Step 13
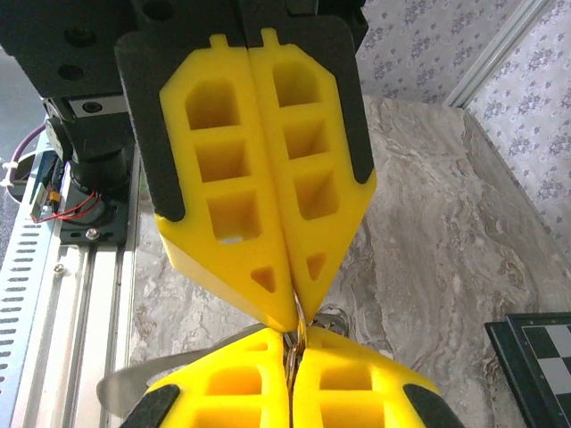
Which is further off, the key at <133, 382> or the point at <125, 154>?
the point at <125, 154>
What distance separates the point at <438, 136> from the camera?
73.3 cm
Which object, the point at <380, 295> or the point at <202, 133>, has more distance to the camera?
the point at <380, 295>
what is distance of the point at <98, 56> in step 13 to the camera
9.0 cm
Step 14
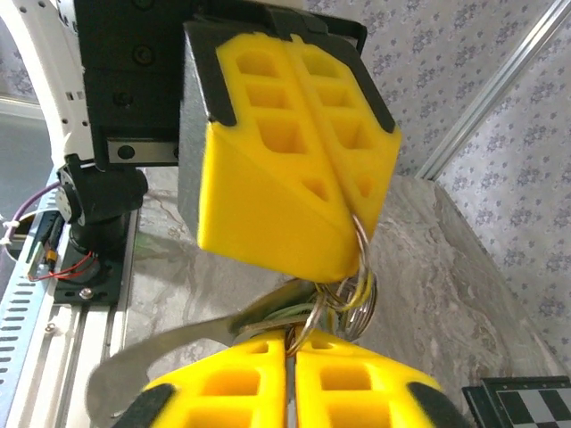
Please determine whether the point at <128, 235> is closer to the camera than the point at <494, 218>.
yes
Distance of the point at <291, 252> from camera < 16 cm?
yes
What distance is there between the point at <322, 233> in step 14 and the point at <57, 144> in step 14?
39.7 cm
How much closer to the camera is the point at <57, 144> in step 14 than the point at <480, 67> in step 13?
43.0 cm
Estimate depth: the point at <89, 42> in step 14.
9.6 cm
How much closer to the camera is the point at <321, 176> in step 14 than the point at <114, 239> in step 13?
33.7 cm
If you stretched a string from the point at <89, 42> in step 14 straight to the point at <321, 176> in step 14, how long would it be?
7.8 cm
